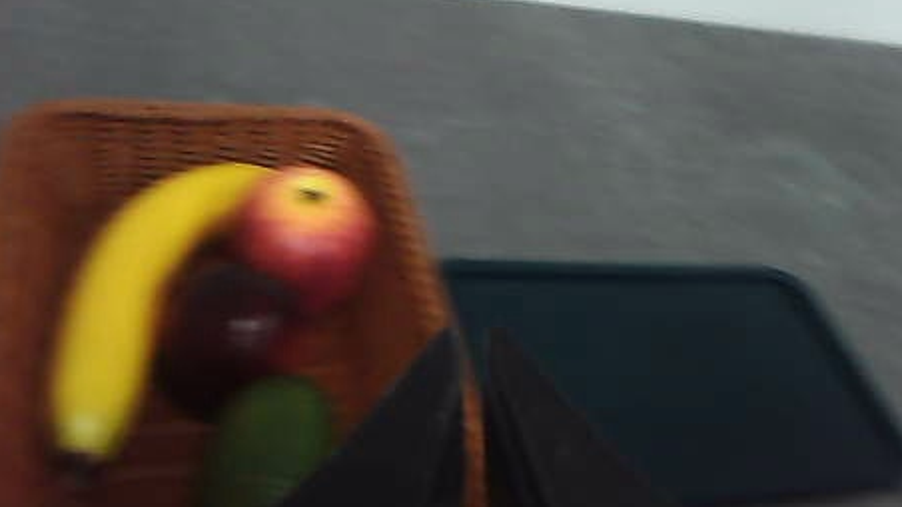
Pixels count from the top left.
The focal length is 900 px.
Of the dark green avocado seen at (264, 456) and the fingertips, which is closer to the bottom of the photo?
The dark green avocado seen at (264, 456)
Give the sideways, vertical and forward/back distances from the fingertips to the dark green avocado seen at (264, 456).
8.0 cm to the left, then 16.0 cm down, then 17.2 cm forward
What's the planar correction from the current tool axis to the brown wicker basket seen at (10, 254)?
19.7 cm to the left, then 11.0 cm down
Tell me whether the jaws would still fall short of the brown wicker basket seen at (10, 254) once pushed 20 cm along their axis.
Yes
